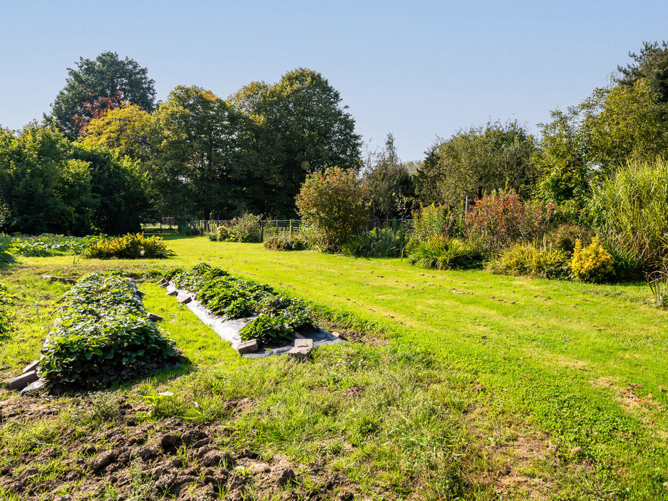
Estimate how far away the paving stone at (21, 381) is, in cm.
383.1
